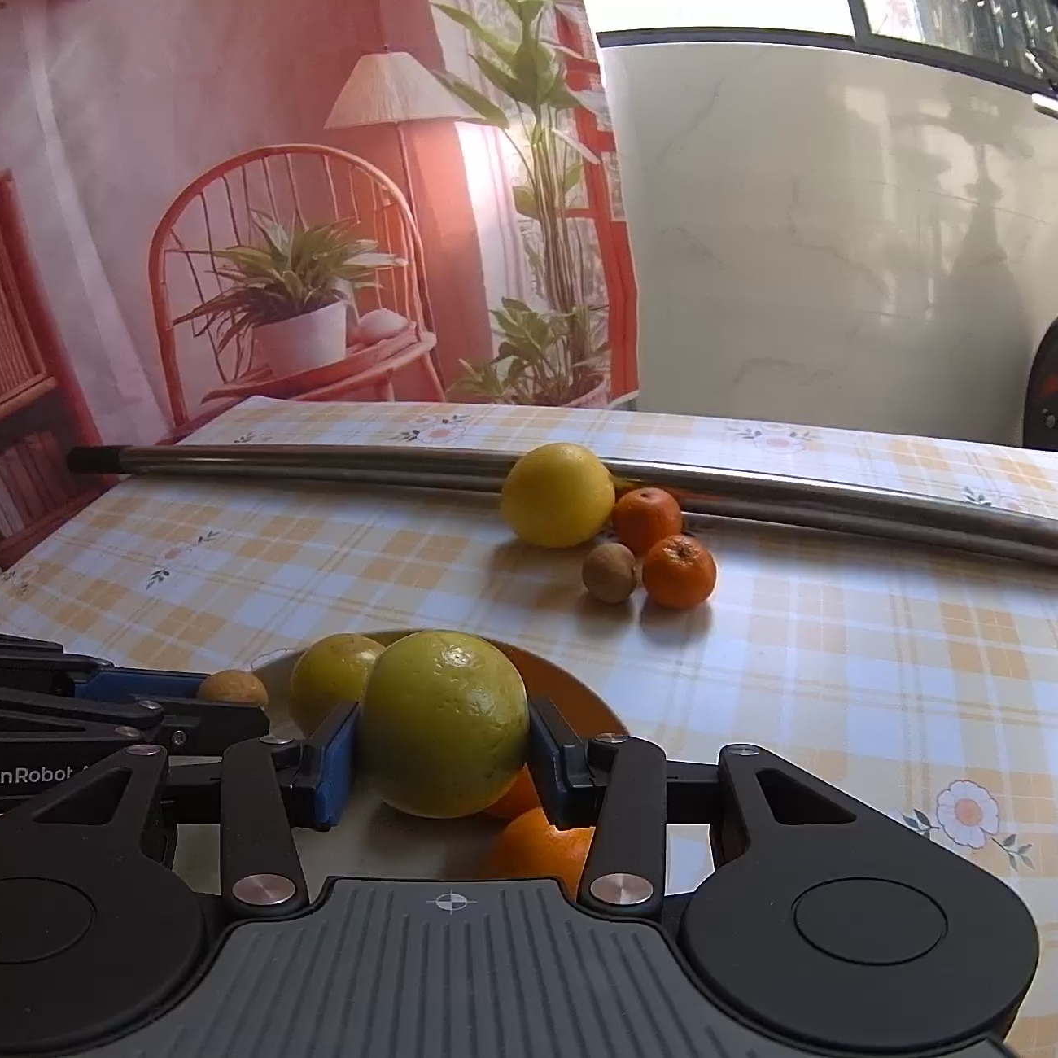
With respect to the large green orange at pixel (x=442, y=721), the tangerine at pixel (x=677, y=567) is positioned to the right in the frame.
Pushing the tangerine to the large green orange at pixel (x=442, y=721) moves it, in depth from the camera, closer
